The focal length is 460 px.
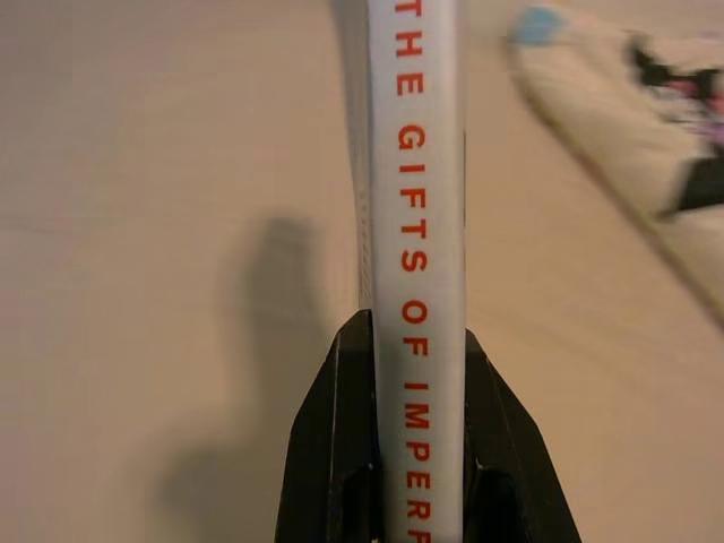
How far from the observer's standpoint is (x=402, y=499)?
6.5 centimetres

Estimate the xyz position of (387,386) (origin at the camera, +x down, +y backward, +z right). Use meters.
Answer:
(0.017, -0.065, 0.004)

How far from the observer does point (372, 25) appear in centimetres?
6.4

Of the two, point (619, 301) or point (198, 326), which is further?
point (619, 301)

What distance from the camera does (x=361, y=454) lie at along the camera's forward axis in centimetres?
6.8

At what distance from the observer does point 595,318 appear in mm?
476

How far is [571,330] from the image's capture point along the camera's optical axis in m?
0.457

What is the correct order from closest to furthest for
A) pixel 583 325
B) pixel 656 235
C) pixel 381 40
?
pixel 381 40
pixel 583 325
pixel 656 235

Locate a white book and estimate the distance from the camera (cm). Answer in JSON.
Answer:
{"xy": [417, 226], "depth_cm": 6.3}

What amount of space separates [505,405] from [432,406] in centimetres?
2.1

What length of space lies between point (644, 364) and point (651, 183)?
0.800 ft

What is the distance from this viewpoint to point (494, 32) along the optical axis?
855 millimetres

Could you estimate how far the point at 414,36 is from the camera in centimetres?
6.1

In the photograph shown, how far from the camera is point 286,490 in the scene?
0.069 metres

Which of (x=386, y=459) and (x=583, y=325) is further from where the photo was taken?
(x=583, y=325)

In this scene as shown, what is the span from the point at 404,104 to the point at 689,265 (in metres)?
0.615

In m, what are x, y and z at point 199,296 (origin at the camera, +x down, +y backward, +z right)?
(0.025, -0.393, -0.139)
